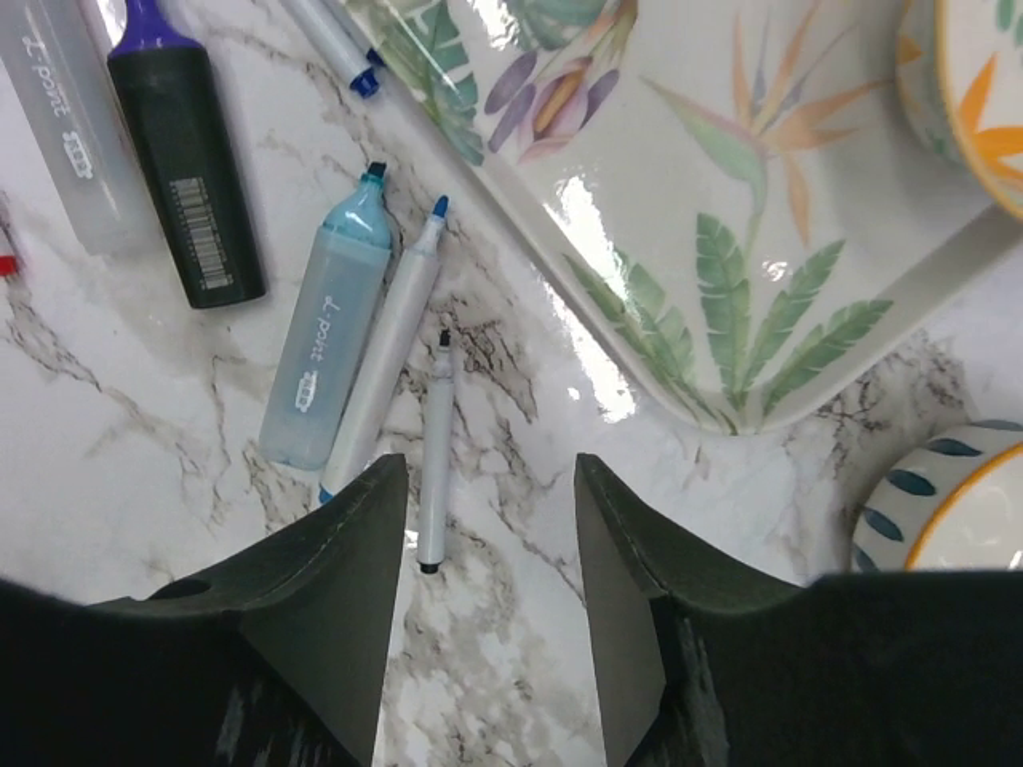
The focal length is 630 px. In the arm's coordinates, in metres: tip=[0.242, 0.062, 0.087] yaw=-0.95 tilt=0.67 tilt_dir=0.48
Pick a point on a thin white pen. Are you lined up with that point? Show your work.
Thin white pen: at (438, 419)
Spot straight below the gripper: (475, 398)
Gap right in the image ≈ -0.013 m
Gap up in the image ≈ -0.005 m
Image right, in the arm's axes = (cos(yaw), sin(yaw)) = (cos(-0.95), sin(-0.95)) = (0.582, -0.813)
Image up, in the arm's axes = (-sin(yaw), cos(yaw)) = (0.813, 0.582)
Move = gap right × image right + gap up × image up = -0.013 × (0.582, -0.813) + (-0.005) × (0.813, 0.582) = (-0.012, 0.008) m
Goal = tip + move = (0.242, 0.062) + (-0.012, 0.008) = (0.230, 0.070) m
Length of the move = √((-0.012)² + 0.008²) = 0.014 m
Lined up (within 0.02 m)? 0.014 < 0.02, so yes
